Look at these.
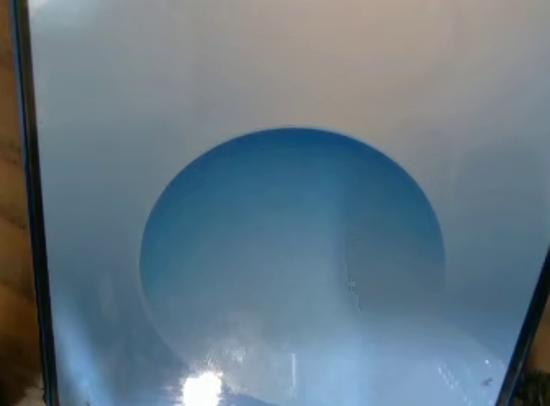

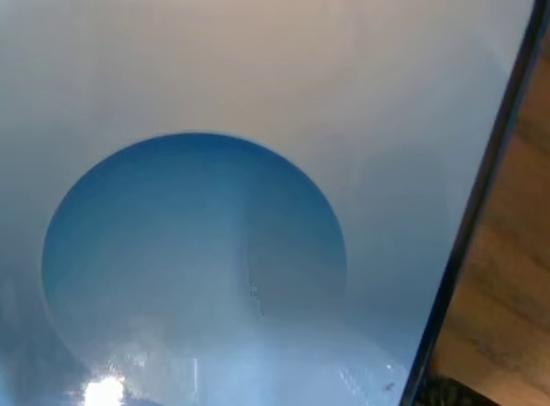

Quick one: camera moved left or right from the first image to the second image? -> right
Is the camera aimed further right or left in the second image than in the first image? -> right
